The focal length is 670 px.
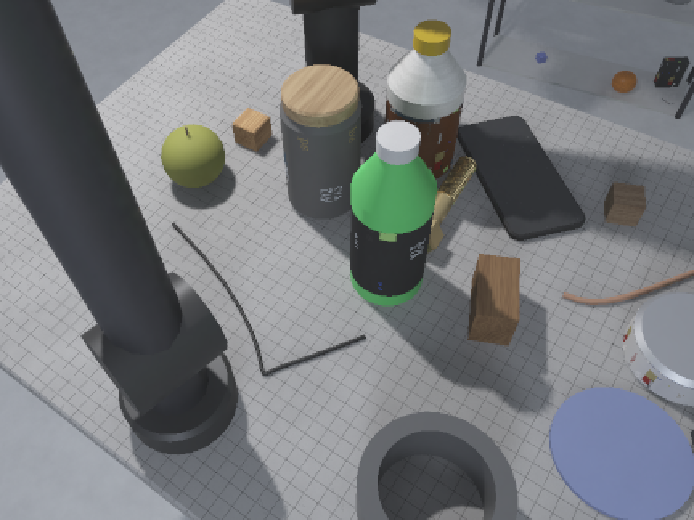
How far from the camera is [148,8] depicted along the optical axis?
2.375 metres

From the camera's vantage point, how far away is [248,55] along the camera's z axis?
2.561 feet

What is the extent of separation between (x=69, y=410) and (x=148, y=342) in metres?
0.172

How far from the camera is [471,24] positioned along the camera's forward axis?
90.10 inches

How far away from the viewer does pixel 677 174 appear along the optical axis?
2.192 ft

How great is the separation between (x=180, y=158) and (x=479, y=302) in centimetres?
30.1

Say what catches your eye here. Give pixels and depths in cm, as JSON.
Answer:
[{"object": "bottle", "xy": [391, 217], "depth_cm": 48.3}]

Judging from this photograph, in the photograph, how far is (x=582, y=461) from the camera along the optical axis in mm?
501

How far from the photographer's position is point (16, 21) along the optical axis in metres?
0.239

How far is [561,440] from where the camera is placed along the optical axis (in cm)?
51.0

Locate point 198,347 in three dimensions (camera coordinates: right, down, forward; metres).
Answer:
(-0.098, 0.057, 0.428)

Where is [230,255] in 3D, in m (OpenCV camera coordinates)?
(-0.109, -0.004, 0.610)

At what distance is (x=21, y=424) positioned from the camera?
4.764ft
